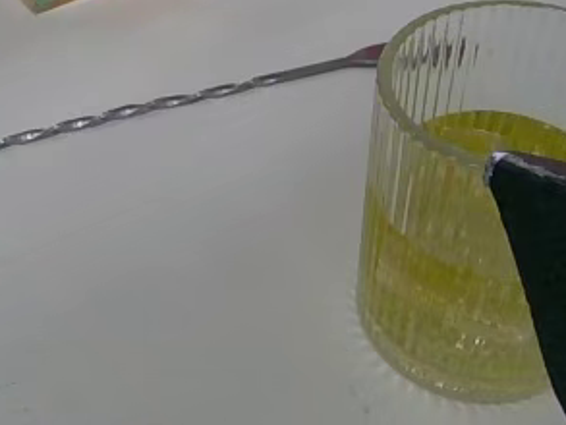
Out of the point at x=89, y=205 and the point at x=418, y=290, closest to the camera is the point at x=418, y=290.
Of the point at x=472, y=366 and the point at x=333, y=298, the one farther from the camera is the point at x=333, y=298.
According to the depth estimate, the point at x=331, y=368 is 0.240 metres from the camera.
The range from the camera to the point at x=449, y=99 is 0.217 metres.
